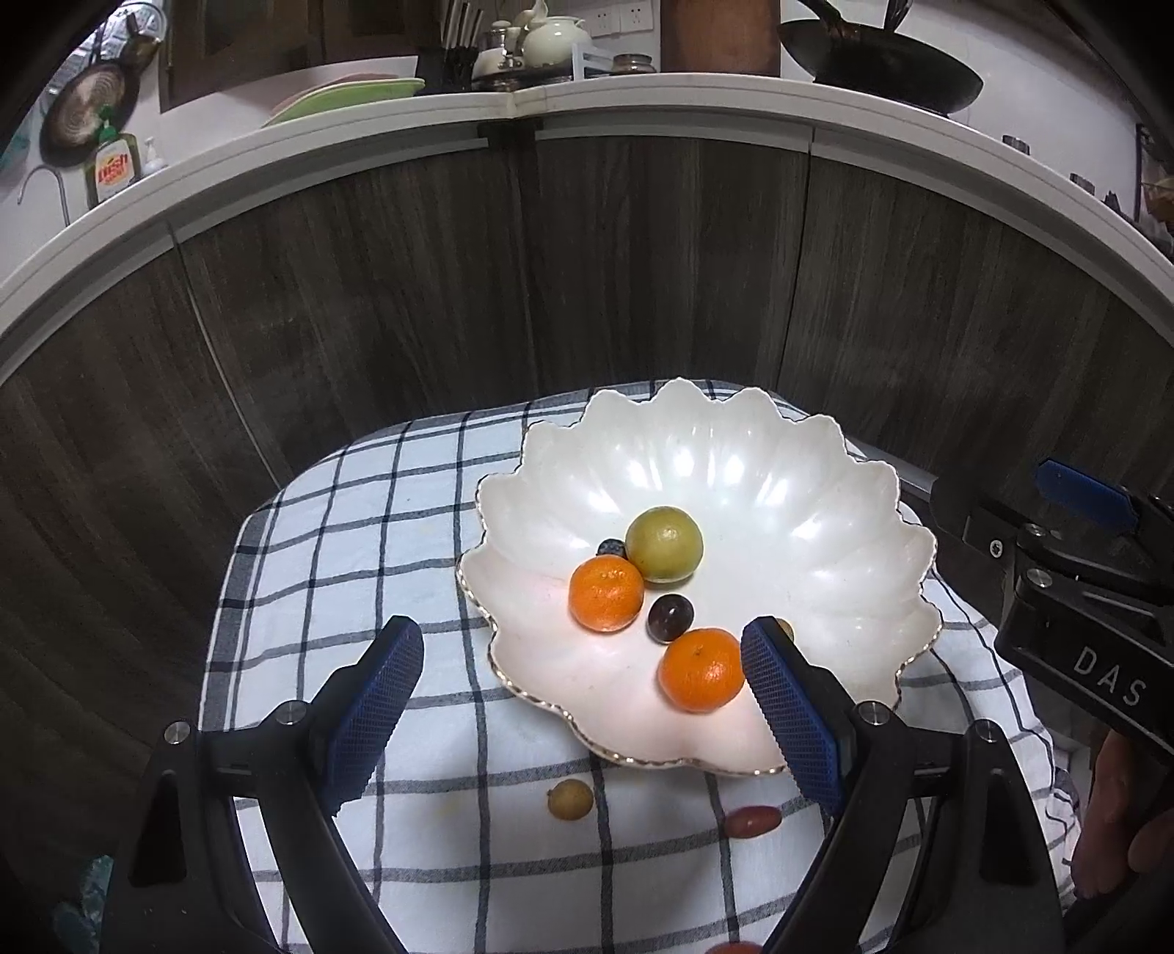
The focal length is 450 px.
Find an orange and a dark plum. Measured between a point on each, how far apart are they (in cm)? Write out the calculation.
Orange: at (608, 594), depth ≈ 25.0 cm
Dark plum: at (670, 616), depth ≈ 24.6 cm
Difference in the image plane ≈ 3.7 cm
Depth difference = 25.0 - 24.6 = 0.4 cm
Total distance = sqrt(difference in the image plane^2 + depth difference^2) = sqrt(3.7^2 + 0.4^2) = 3.7 cm
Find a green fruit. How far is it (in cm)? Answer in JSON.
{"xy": [662, 544], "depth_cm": 26.1}
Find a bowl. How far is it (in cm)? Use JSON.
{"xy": [843, 468], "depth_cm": 29.0}
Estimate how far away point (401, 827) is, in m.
0.183
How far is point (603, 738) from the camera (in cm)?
17.2
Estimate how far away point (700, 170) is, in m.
0.377
